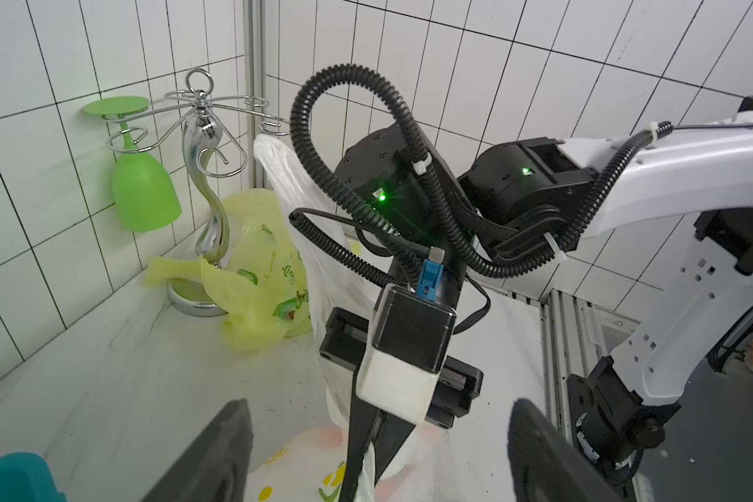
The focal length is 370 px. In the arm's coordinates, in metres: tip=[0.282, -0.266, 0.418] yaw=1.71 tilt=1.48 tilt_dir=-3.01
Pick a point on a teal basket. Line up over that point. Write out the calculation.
Teal basket: at (7, 499)
Where the gripper would land: below the picture
Gap right in the picture ≈ -0.277 m
Gap up in the picture ≈ 0.092 m
Picture right, in the arm's axes = (cos(yaw), sin(yaw)) = (cos(1.71), sin(1.71)) = (-0.139, 0.990)
Picture up, in the arm's axes = (-sin(yaw), cos(yaw)) = (-0.990, -0.139)
Move = gap right × picture right + gap up × picture up = -0.277 × (-0.139, 0.990) + 0.092 × (-0.990, -0.139) = (-0.053, -0.287) m
New position = tip + move = (0.282, -0.266) + (-0.053, -0.287) = (0.229, -0.553) m
Length of the move = √((-0.053)² + (-0.287)²) = 0.292 m
Lined up to begin with (within 0.02 m)? 0.292 ≥ 0.02, so no
